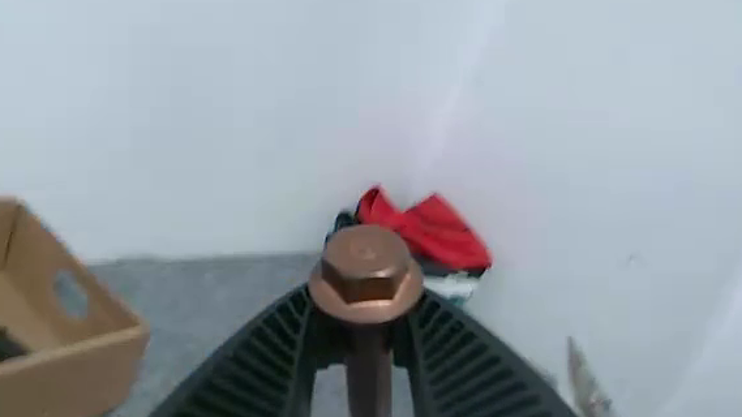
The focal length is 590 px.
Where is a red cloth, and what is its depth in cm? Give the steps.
Pixel: (433, 230)
Endpoints: (368, 190), (490, 261)
Size in the image = sqrt((490 - 368)**2 + (261 - 190)**2) = 141 px
Real size ~ 19.3 cm
Depth = focal length * real size / size in the image = 590 * 19.3 / 141 = 80.8 cm
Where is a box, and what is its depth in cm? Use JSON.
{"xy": [74, 365], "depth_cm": 36.3}
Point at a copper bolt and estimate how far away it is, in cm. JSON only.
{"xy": [367, 282], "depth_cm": 11.2}
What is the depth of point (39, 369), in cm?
34.2
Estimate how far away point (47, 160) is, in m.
0.50
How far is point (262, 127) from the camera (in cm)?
63.8
